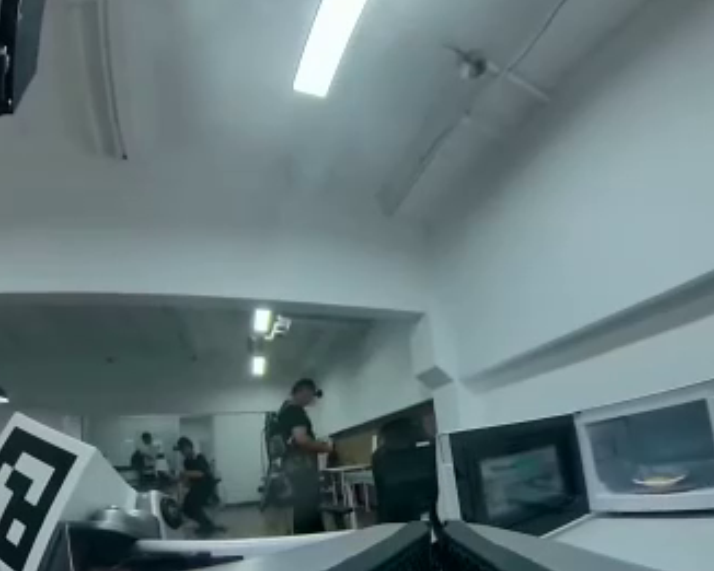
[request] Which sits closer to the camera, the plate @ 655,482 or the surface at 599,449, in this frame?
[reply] the plate @ 655,482
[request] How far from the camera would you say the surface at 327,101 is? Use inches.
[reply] 92.0 inches
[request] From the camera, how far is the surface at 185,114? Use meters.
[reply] 2.330 meters
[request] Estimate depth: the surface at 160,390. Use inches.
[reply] 158.3 inches
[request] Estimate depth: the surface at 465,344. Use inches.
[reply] 99.6 inches
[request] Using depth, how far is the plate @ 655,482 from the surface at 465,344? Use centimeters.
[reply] 215.1 centimeters
